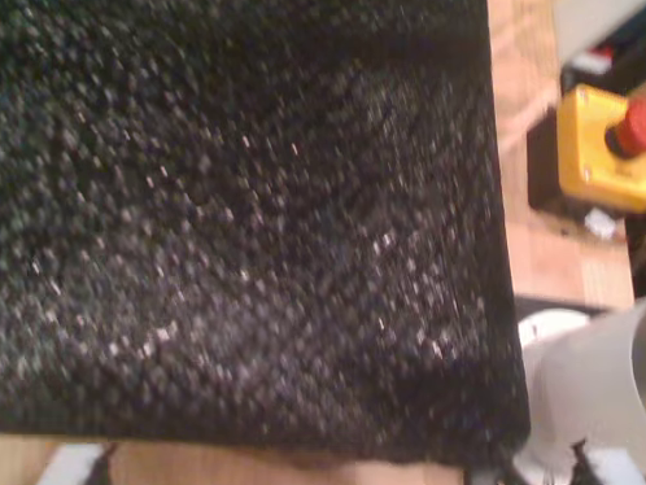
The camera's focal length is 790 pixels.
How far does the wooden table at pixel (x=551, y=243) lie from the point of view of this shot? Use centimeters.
Roughly 54.2 centimeters.

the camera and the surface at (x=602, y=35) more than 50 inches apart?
No.

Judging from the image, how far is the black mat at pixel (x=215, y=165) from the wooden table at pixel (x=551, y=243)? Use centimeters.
Roughly 27.2 centimeters.

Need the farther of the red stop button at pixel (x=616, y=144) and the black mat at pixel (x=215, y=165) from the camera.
The red stop button.

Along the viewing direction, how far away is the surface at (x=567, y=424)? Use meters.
Roughly 0.429 meters.

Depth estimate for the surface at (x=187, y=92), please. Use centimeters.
Roughly 38.3 centimeters.

